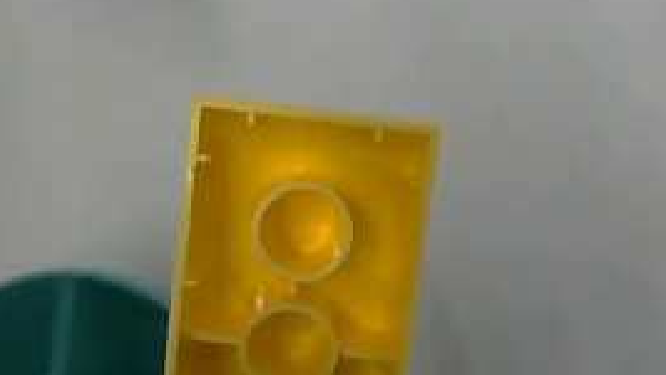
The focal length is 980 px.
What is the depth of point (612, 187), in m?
0.328
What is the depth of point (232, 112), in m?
0.123
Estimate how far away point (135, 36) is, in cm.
41.9
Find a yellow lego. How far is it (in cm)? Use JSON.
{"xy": [306, 202], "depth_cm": 12.6}
